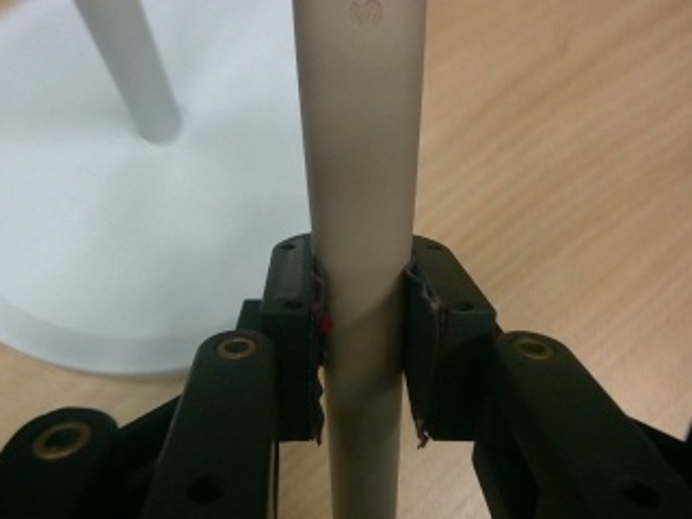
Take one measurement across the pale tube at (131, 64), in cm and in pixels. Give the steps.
Real size ≈ 1.8 cm
Edges: (111, 75), (157, 52)
Size in pixels = √((157 - 111)² + (75 - 52)²) = 51 px
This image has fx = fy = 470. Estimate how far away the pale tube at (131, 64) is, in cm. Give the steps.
Depth = focal length × real size / size in pixels = 470 × 1.8 / 51 = 16.6 cm
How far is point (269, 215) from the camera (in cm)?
18.8
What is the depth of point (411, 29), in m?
0.066
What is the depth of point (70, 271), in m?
0.181
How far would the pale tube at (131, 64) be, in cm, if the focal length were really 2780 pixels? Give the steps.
Depth = focal length × real size / size in pixels = 2780 × 1.8 / 51 = 98.1 cm
